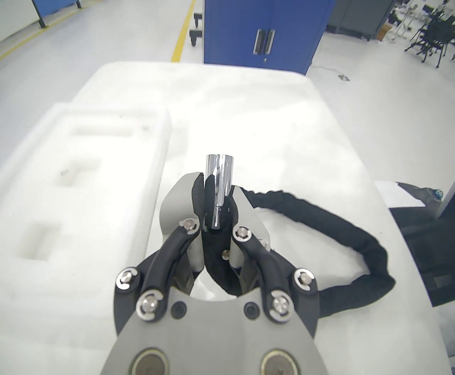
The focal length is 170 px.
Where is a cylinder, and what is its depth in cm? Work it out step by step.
Location: (218, 166)
Endpoints: (214, 229), (220, 154)
Apparent size = sqrt((220 - 214)^2 + (229 - 154)^2) = 75 px
True size: about 4.9 cm
Distance from the camera = focal length * true size / apparent size = 170 * 4.9 / 75 = 11.1 cm
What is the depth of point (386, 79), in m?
2.149
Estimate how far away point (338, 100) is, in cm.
171.4
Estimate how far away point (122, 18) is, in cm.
261.8
